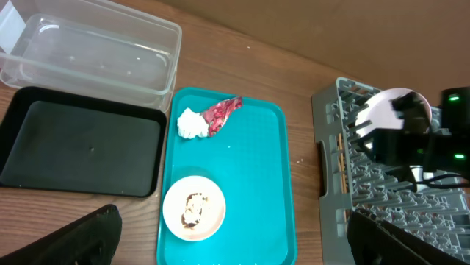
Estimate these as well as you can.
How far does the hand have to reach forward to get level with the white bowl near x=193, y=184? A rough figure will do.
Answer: Moving straight along its axis, the tool tip reaches the level of the white bowl near x=193, y=184 after 32 cm.
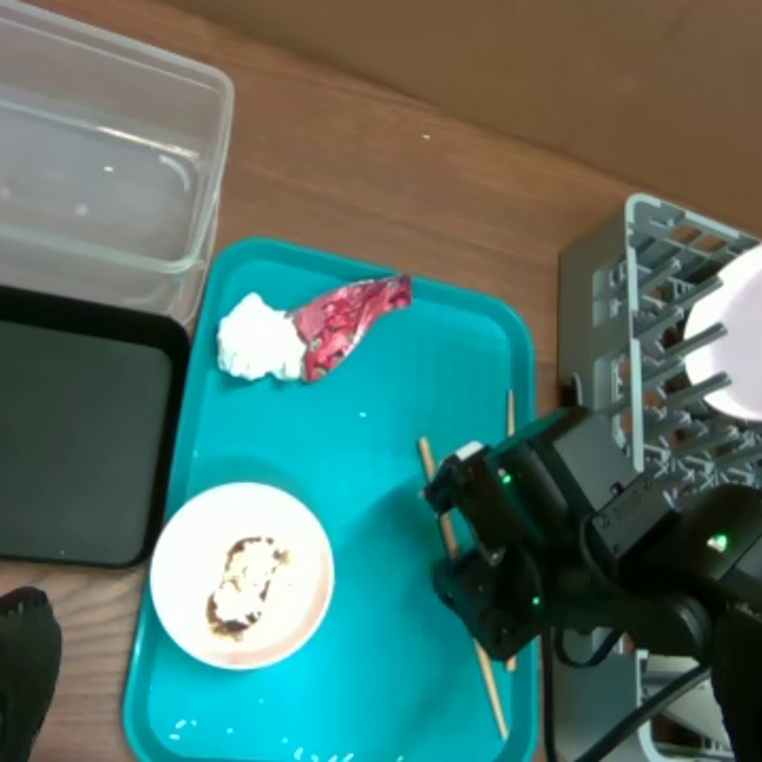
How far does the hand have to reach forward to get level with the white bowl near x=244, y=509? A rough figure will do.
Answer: Moving straight along its axis, the tool tip reaches the level of the white bowl near x=244, y=509 after 33 cm.
